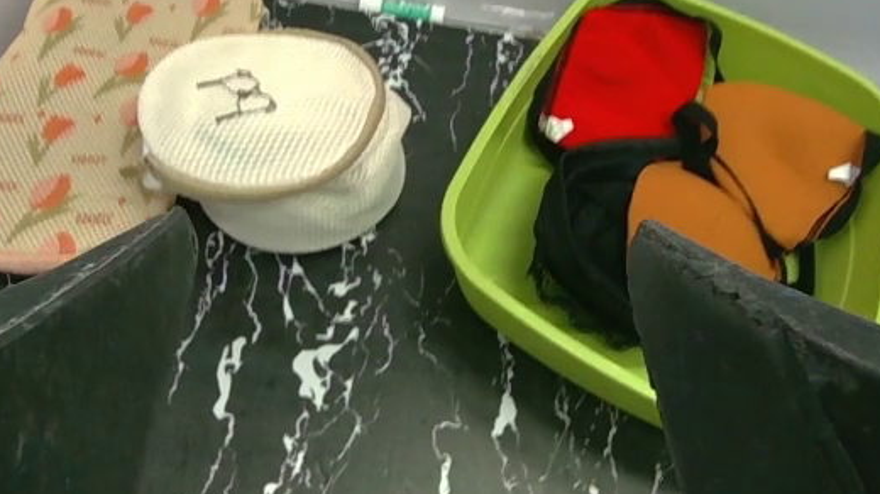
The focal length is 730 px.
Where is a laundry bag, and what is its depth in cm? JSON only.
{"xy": [305, 210], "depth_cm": 46.4}
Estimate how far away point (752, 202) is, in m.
0.543
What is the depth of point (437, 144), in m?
0.592
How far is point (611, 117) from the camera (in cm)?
57.5
